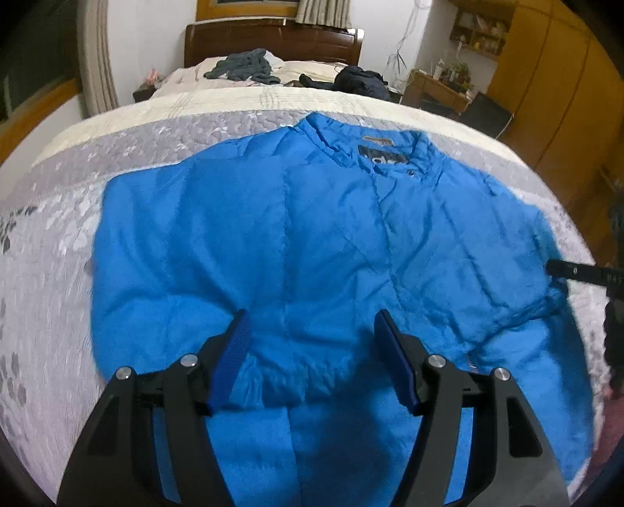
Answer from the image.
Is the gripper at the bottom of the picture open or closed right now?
The gripper is open, with its two fingers spread apart.
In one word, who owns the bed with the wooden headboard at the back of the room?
Unknown
how much further is point [397, 139] than point [413, 328] from the cam
around 154 millimetres
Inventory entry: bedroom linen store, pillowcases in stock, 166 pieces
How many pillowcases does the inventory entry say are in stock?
166 pieces
Find the depth of the blue padded jacket at [312, 234].
around 144 millimetres
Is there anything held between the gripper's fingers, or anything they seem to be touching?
Nothing held; possibly touching the blue fabric.
